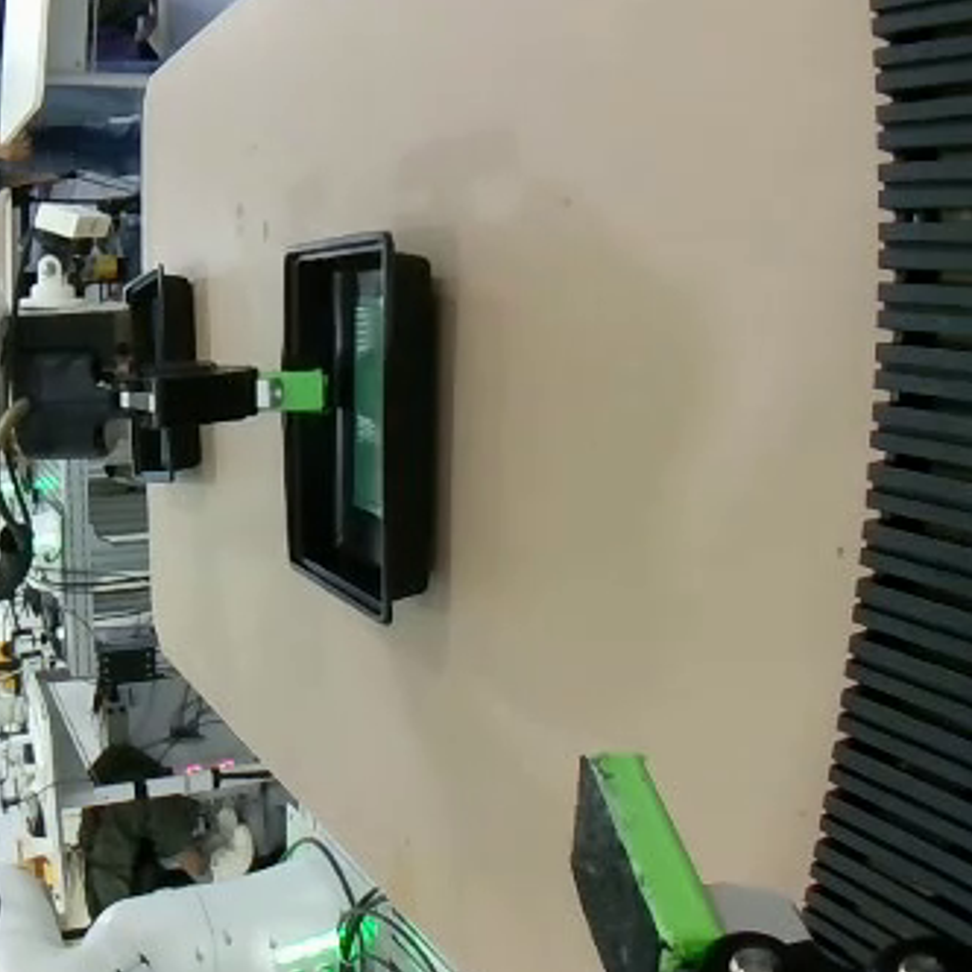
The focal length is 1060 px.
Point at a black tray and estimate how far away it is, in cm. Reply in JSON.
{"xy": [332, 311], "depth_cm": 59.9}
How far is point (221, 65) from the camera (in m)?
0.793
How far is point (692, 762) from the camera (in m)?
0.363
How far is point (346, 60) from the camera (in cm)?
58.3
